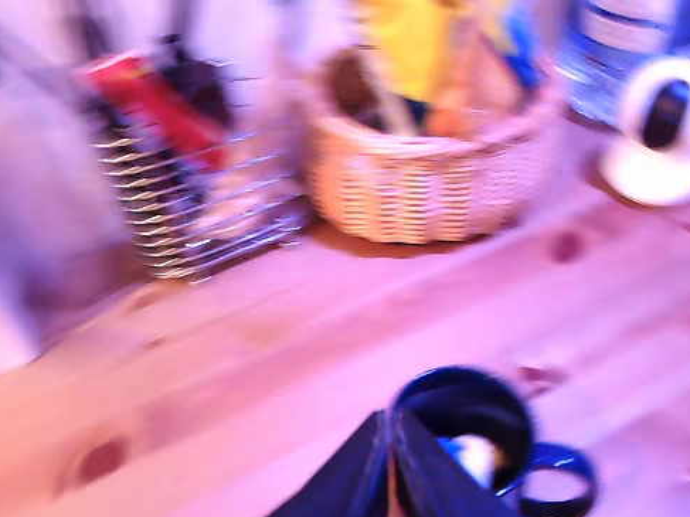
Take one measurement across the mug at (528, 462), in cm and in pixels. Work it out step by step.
Actual size ≈ 12.2 cm
Opposite edges: (424, 374), (587, 512)
Apparent size = sqrt((587 - 424)^2 + (512 - 374)^2) = 214 px
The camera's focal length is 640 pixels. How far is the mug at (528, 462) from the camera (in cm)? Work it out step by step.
Depth = focal length * actual size / apparent size = 640 * 12.2 / 214 = 36.5 cm
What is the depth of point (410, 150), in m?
0.462
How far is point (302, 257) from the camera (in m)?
0.564
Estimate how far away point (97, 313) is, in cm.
53.5
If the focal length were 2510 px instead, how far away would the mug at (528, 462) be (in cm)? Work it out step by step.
Depth = focal length * actual size / apparent size = 2510 * 12.2 / 214 = 143.1 cm
